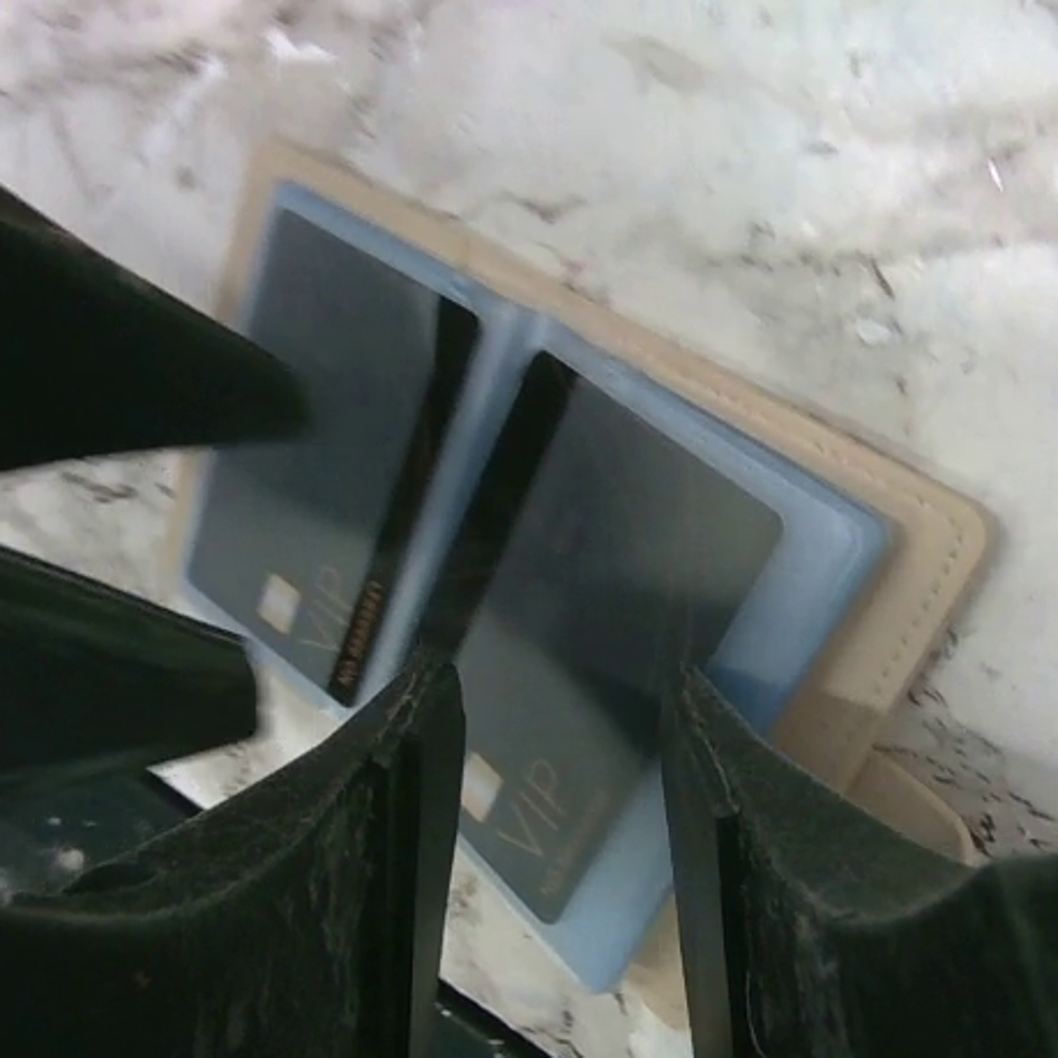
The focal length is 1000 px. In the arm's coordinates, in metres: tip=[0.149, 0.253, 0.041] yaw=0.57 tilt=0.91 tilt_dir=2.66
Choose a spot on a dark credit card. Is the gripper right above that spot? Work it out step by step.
Dark credit card: pixel (618, 542)
Spot straight below the gripper: (622, 663)
Offset right in the image ≈ -0.001 m
Offset up in the image ≈ 0.019 m
Image right, in the arm's axes = (cos(yaw), sin(yaw)) = (cos(0.57), sin(0.57)) = (0.842, 0.540)
Image up, in the arm's axes = (-sin(yaw), cos(yaw)) = (-0.540, 0.842)
Move = offset right · image right + offset up · image up = -0.001 · (0.842, 0.540) + 0.019 · (-0.540, 0.842) = (-0.011, 0.015) m
Target = tip + move = (0.149, 0.253) + (-0.011, 0.015) = (0.138, 0.268) m
Distance to move = √((-0.011)² + 0.015²) = 0.019 m
Lined up (within 0.02 m)? 0.019 < 0.02, so yes
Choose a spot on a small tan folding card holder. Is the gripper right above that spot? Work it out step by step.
Small tan folding card holder: pixel (877, 655)
Spot straight below the gripper: (622, 663)
Offset right in the image ≈ 0.039 m
Offset up in the image ≈ 0.003 m
Image right, in the arm's axes = (cos(yaw), sin(yaw)) = (cos(0.57), sin(0.57)) = (0.842, 0.540)
Image up, in the arm's axes = (-sin(yaw), cos(yaw)) = (-0.540, 0.842)
Move = offset right · image right + offset up · image up = 0.039 · (0.842, 0.540) + 0.003 · (-0.540, 0.842) = (0.031, 0.024) m
Target = tip + move = (0.149, 0.253) + (0.031, 0.024) = (0.180, 0.277) m
Distance to move = √(0.031² + 0.024²) = 0.039 m
Lined up (within 0.02 m)? 0.039 ≥ 0.02, so no
